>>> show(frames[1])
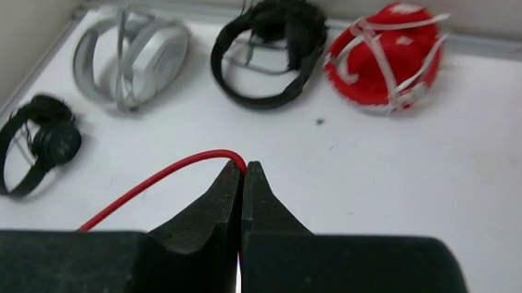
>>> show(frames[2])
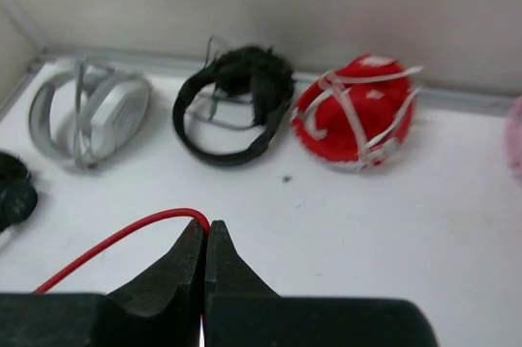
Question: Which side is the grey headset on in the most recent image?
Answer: left

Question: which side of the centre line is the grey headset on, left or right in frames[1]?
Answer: left

